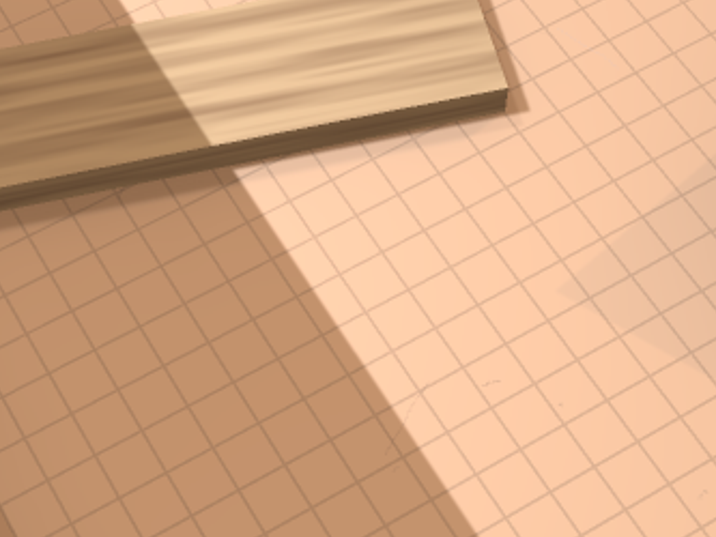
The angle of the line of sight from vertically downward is 29°.
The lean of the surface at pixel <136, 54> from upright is 90°.
